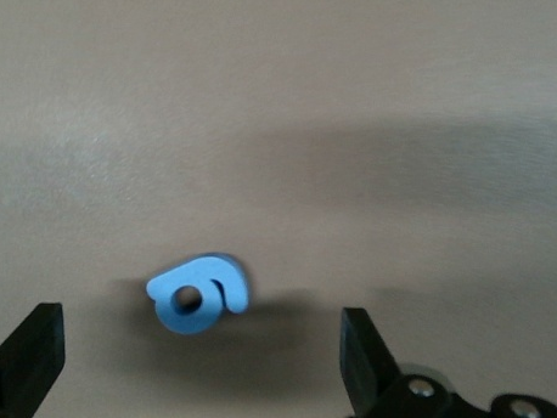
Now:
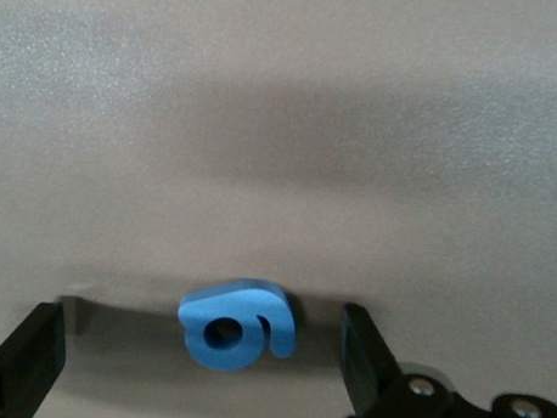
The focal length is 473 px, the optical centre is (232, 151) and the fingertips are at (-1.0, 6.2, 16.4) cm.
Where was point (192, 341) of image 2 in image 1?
[161, 310]
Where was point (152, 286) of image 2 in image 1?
[126, 270]
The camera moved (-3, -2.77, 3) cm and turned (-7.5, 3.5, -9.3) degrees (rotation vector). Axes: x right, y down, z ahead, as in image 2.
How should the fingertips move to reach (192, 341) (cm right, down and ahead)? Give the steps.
Same point in image 1: (161, 310)
Lens distortion: small
With the camera's turn undone = (161, 310) rotated by (7.5, -3.5, 9.3) degrees = (115, 230)
Shift in y = 230 - 341 = -111 px
Pixels from centre = 230 - 151 = 79 px
Depth = (focal length * move down - pixels from centre * move ahead) / shift = (473 * (-2.77) - 79 * 3) / (-111) = (-1310.21 - 237) / (-111) = -1547.21 / (-111) = 13.9 cm
Right of the camera = (x - centre x) * depth / focal length = (192 - 232) * 13.9 / 473 = -1.2 cm
Down from the camera = (y - centre y) * depth / focal length = (341 - 151) * 13.9 / 473 = 5.6 cm
Offset = (right, down, depth) - fingertips = (-1.2, 5.6, 13.9) - (-1.0, 6.2, 16.4) = (-0.2, -0.6, -2.5) cm
If I closed now, would that point be between the fingertips? yes
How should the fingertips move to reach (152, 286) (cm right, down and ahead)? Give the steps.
Same point in image 1: (126, 270)
Lens distortion: small
With the camera's turn undone = (126, 270) rotated by (7.5, -3.5, 9.3) degrees = (85, 187)
Shift in y = 187 - 286 = -99 px
Pixels from centre = 187 - 151 = 36 px
Depth = (focal length * move down - pixels from centre * move ahead) / shift = (473 * (-2.77) - 36 * 3) / (-99) = (-1310.21 - 108) / (-99) = -1418.21 / (-99) = 14.3 cm
Right of the camera = (x - centre x) * depth / focal length = (152 - 232) * 14.3 / 473 = -2.4 cm
Down from the camera = (y - centre y) * depth / focal length = (286 - 151) * 14.3 / 473 = 4.1 cm
Offset = (right, down, depth) - fingertips = (-2.4, 4.1, 14.3) - (-1.0, 6.2, 16.4) = (-1.4, -2.1, -2.1) cm
If I closed now, would that point be between the fingertips? no
